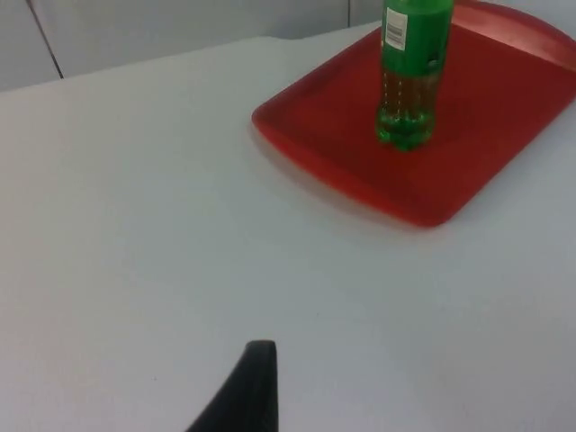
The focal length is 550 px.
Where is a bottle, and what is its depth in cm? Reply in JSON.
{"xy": [415, 24], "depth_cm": 47.5}
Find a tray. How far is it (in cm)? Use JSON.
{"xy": [508, 81], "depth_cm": 66.0}
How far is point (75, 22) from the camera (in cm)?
67.1
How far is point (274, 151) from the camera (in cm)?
60.5
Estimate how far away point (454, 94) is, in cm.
64.9
